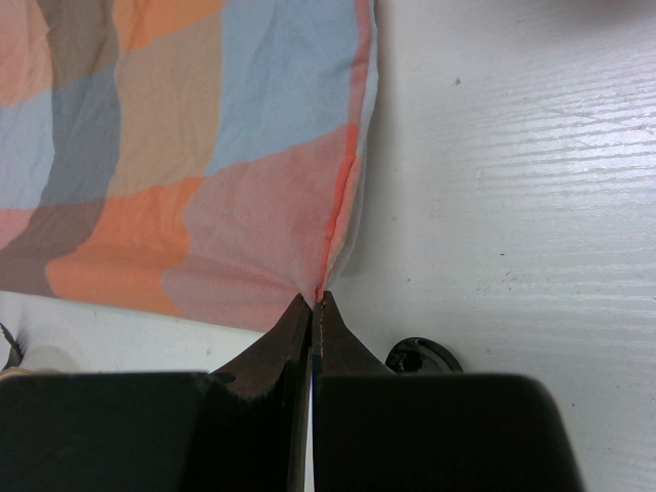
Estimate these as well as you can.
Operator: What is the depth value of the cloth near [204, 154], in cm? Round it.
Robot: 24 centimeters.
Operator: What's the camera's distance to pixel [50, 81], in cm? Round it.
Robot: 34 centimeters.
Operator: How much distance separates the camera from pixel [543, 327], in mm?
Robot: 154 millimeters.
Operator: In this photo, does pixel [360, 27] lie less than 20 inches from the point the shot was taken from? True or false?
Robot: True.
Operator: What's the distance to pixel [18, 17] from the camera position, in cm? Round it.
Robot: 38 centimeters.
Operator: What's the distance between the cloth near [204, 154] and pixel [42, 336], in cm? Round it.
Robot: 25 centimeters.
